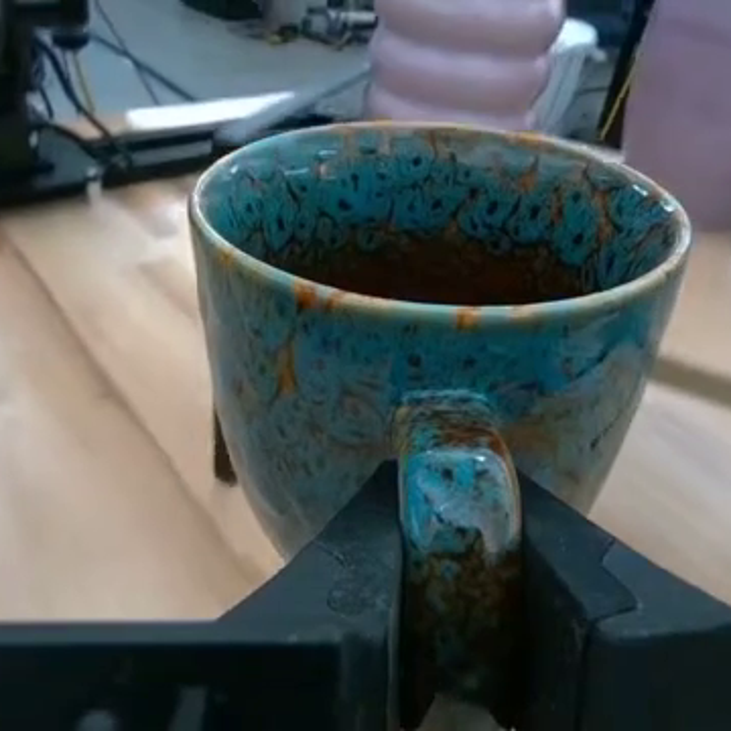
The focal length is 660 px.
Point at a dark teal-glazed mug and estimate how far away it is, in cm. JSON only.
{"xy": [443, 262], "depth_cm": 18.6}
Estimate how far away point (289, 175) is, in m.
0.165
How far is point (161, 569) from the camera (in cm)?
29.8
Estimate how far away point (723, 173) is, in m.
0.282
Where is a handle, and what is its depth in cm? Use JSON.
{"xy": [461, 516], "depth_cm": 7.9}
